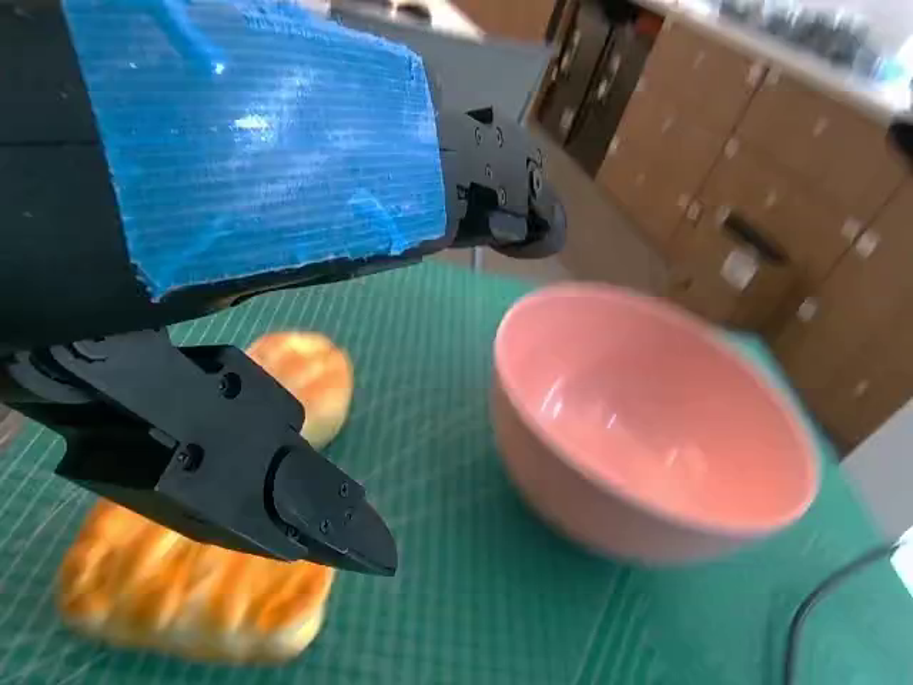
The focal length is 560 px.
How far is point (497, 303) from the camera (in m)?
0.505
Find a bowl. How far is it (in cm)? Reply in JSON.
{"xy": [645, 441], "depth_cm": 38.7}
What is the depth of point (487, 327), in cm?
47.5
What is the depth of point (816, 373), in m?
1.718
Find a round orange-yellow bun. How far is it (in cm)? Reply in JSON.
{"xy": [305, 363], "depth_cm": 32.6}
